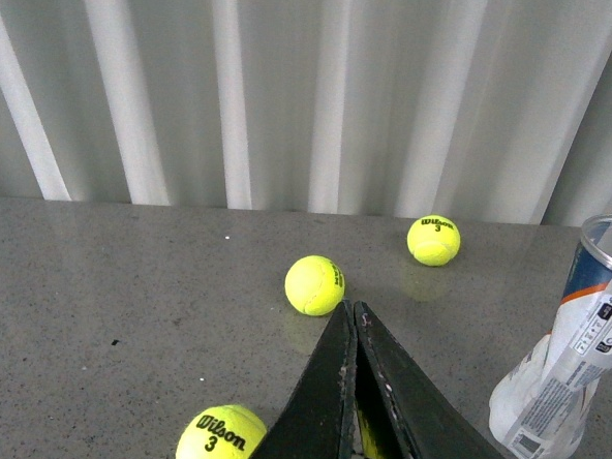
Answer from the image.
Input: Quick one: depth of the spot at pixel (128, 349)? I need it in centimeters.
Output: 41.9
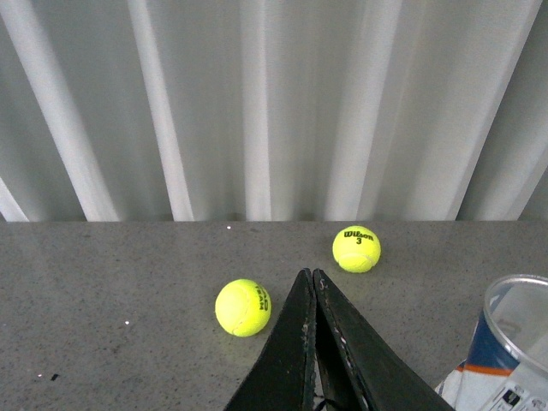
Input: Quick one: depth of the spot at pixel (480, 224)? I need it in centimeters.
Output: 64.2
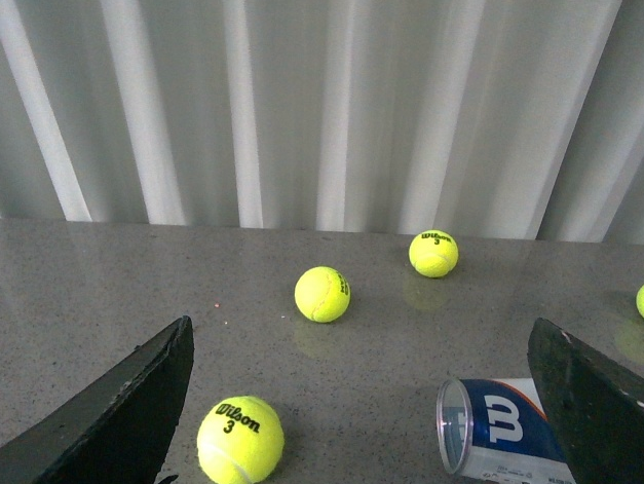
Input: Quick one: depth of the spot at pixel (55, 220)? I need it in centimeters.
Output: 69.7
